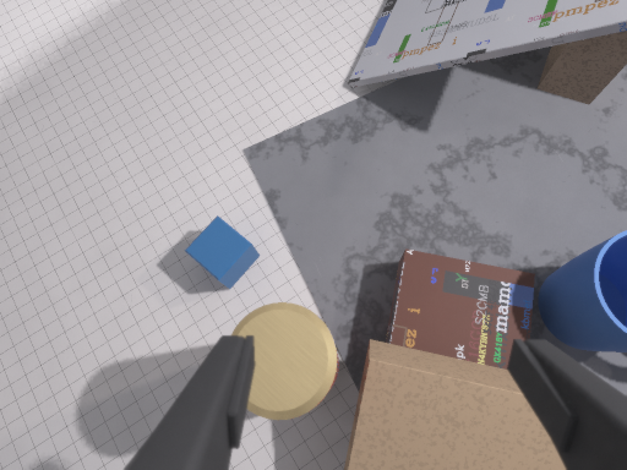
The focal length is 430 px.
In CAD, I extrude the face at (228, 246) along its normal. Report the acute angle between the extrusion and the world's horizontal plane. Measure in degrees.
90
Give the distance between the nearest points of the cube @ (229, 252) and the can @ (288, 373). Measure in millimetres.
56
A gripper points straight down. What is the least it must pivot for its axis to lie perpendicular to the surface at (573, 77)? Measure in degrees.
90
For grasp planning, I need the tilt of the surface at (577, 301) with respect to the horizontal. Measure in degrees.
89
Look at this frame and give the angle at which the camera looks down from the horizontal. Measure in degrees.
72
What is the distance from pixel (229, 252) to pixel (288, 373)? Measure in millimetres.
141
